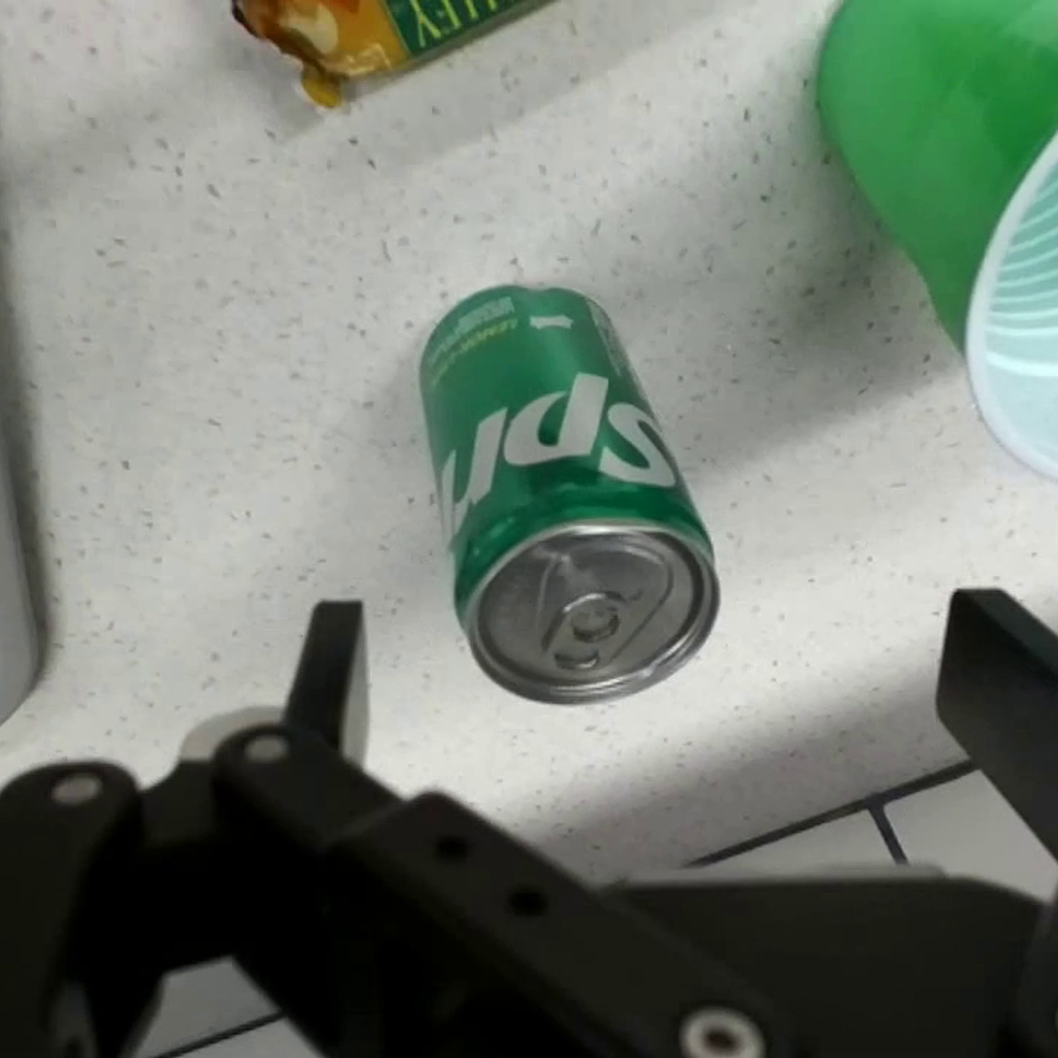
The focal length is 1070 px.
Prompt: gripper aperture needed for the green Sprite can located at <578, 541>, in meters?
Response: 0.052 m, roughly.

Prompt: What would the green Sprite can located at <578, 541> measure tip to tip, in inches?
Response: I'd put the green Sprite can located at <578, 541> at 4.1 in.

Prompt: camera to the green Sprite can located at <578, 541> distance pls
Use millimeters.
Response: I'd say 212 mm.

